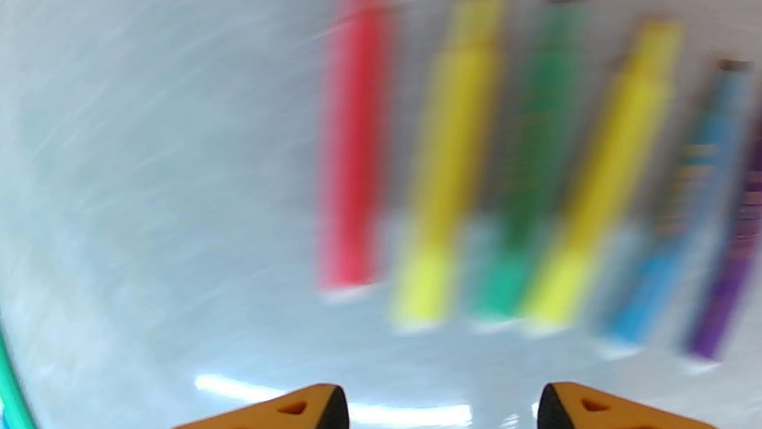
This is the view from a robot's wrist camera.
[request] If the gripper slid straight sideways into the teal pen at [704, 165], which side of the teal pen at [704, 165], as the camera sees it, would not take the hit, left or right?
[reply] right
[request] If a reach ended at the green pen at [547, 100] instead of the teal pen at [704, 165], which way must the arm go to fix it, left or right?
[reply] right
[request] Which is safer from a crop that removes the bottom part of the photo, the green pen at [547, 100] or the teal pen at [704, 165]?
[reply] the green pen
